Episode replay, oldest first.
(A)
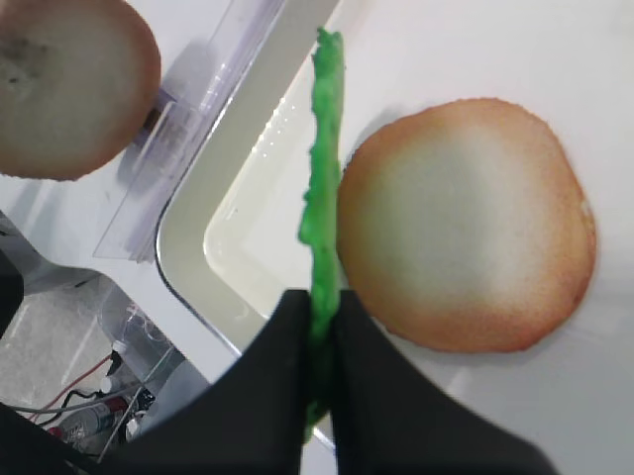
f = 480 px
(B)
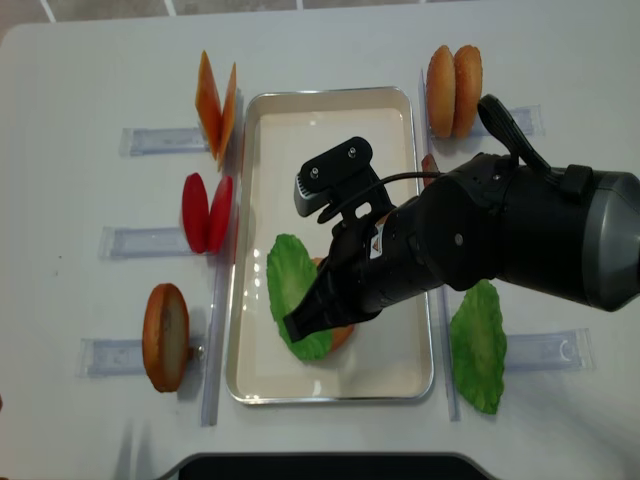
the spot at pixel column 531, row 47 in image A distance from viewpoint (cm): 19.3
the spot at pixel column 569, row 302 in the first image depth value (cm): 16.6
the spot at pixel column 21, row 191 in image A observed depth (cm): 31.4
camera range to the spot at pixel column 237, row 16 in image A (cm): 25.0
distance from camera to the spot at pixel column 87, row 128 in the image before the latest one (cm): 23.6
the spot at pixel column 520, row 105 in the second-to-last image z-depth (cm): 19.4
